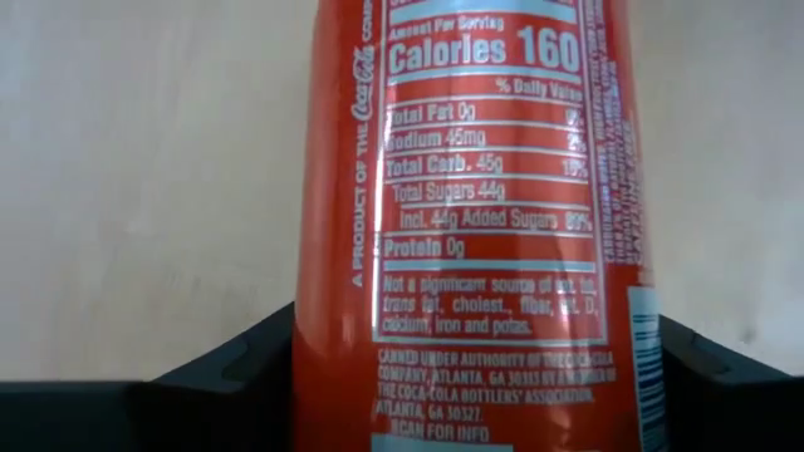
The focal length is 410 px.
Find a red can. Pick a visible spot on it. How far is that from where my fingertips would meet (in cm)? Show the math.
Where the fingertips would meet: pixel (443, 301), depth ≈ 11.0 cm
Red can: pixel (479, 347), depth ≈ 5.5 cm
Ahead = object depth - fingertip depth = 5.5 - 11.0 = -5.5 cm
Right of the fingertips ≈ 0.0 cm
Down from the fingertips ≈ -0.3 cm
Distance = sqrt(ahead^2 + right^2 + down^2) = sqrt((-5.5)^2 + 0.0^2 + (-0.3)^2) = 5.5 cm
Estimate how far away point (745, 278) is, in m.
0.124
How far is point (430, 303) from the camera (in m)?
0.057
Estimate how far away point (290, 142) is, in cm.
12.3
